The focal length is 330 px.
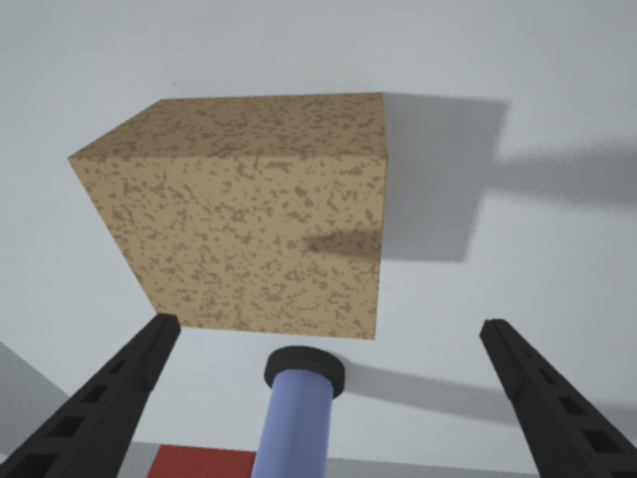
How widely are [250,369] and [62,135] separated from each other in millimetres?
297

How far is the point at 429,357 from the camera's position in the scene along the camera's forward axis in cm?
33.6

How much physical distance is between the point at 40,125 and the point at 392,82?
0.231 meters

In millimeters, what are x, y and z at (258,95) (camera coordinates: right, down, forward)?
(-35, -84, 193)

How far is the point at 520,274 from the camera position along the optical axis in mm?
254

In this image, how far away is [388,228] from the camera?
9.51 inches

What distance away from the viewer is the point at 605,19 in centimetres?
15.3

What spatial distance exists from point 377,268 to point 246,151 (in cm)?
7.8

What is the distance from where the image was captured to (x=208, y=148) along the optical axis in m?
0.137

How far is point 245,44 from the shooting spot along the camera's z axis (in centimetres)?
17.7

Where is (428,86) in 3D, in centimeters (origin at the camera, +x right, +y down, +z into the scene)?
(5.9, -8.2, 17.9)

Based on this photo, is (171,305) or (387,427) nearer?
(171,305)

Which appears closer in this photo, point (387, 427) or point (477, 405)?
point (477, 405)

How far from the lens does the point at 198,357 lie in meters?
0.394

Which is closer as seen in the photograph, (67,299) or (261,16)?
(261,16)

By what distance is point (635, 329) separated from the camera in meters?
0.275

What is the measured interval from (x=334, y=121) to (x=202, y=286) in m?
0.110
